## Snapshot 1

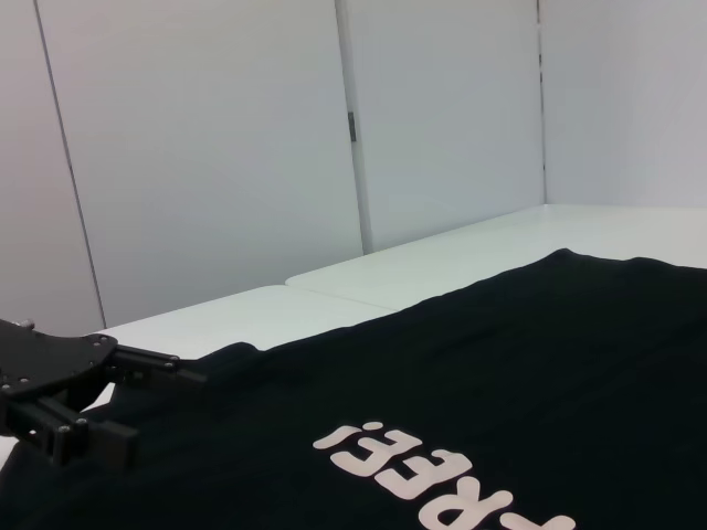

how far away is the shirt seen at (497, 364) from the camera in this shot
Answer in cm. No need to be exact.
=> 54
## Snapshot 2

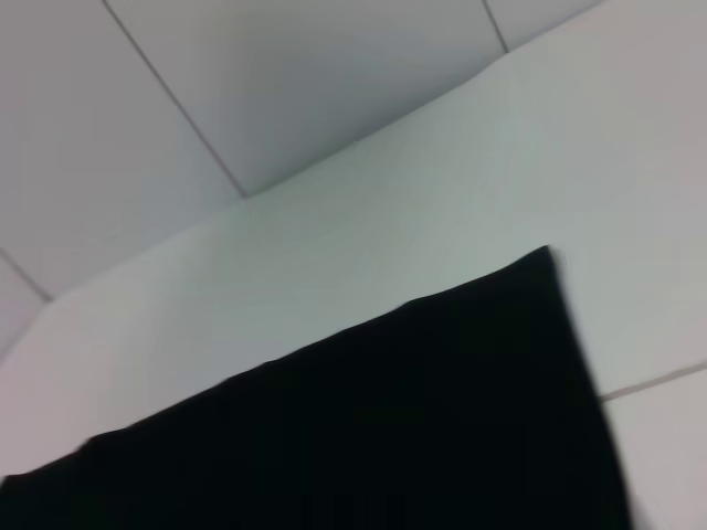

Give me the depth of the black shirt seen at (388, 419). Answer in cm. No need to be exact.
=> 38
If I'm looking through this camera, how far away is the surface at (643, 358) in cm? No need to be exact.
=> 33
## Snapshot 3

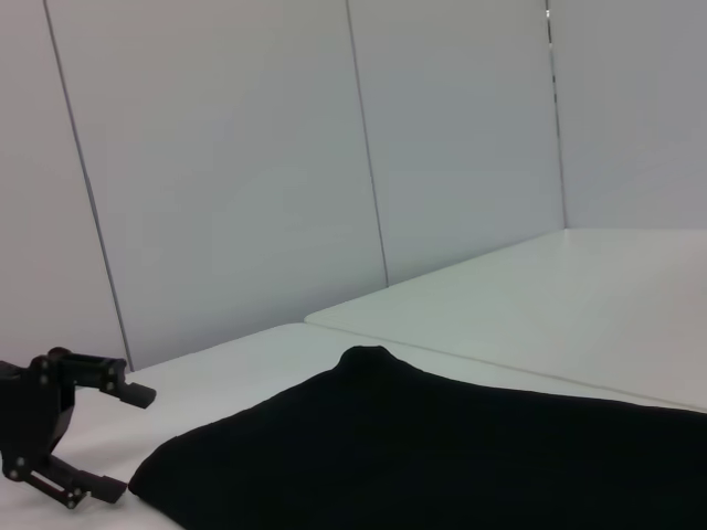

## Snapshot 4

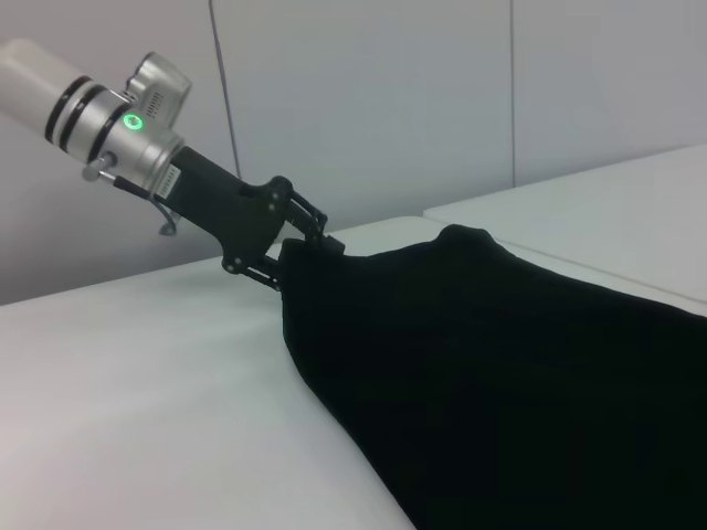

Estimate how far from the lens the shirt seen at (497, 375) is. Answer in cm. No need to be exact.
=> 43
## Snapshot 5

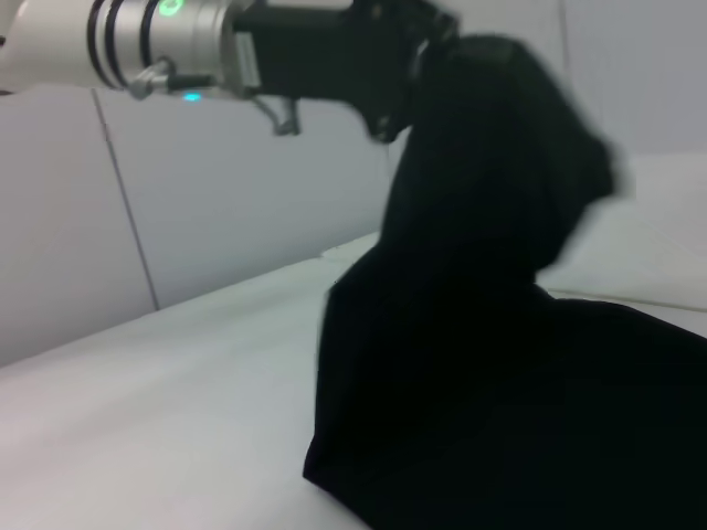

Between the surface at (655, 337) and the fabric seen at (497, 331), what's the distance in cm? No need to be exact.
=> 11
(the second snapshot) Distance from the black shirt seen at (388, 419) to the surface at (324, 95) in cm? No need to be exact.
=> 57
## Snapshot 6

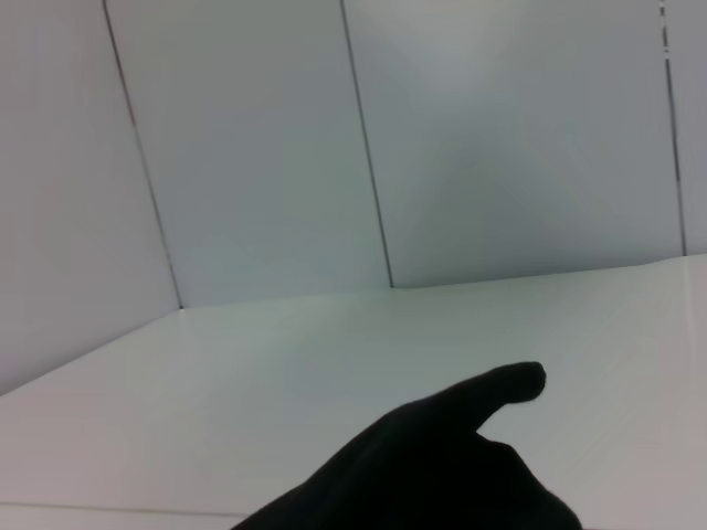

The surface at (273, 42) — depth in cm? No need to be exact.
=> 98
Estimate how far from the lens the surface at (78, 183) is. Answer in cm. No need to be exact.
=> 102
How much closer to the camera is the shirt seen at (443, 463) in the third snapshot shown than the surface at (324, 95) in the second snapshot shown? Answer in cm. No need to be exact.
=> 41
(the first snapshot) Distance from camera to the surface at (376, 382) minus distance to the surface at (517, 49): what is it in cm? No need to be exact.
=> -63
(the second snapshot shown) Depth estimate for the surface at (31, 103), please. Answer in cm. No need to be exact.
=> 90
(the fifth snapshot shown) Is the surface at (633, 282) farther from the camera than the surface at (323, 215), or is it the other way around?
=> surface at (323, 215)
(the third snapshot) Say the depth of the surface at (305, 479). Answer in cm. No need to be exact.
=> 45
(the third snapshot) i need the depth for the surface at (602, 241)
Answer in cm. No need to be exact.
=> 110
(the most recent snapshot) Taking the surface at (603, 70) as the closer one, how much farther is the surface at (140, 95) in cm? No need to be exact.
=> 27
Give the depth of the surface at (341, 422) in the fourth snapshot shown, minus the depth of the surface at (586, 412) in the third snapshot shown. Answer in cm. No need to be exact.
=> -10
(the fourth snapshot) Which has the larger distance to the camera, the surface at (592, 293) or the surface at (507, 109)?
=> surface at (507, 109)
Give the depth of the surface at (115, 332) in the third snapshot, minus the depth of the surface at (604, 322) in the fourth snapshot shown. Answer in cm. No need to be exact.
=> 33
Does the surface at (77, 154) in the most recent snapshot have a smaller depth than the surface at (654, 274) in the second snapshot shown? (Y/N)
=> N
